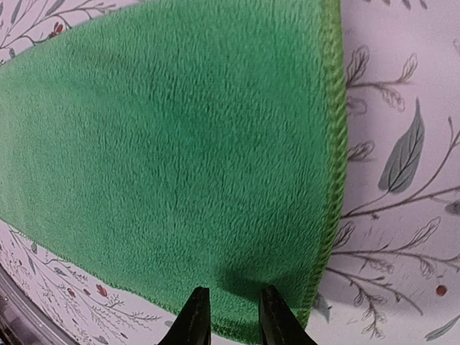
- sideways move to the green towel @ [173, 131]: 0.9 in to the left.
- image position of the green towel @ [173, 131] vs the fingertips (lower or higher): Higher.
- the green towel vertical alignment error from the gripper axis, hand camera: 2.4 in up.
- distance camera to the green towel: 3.6 in.
